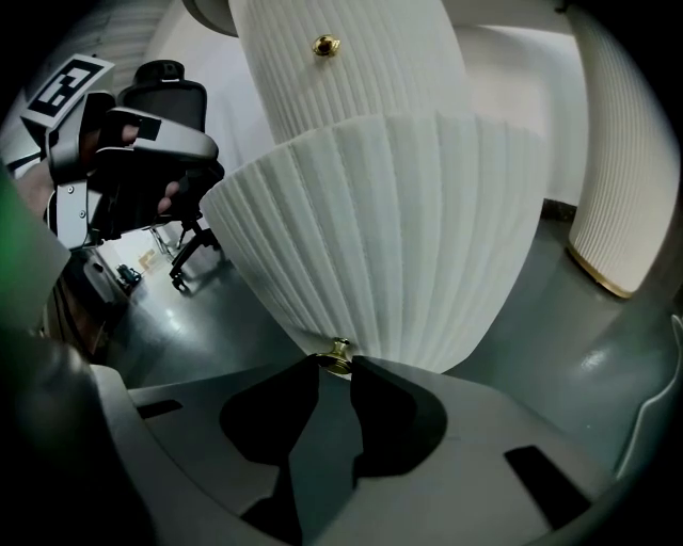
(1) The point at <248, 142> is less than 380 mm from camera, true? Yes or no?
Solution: No.
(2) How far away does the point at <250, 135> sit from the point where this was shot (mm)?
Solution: 633 mm.
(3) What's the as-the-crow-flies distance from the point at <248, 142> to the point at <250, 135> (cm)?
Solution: 4.0 cm.
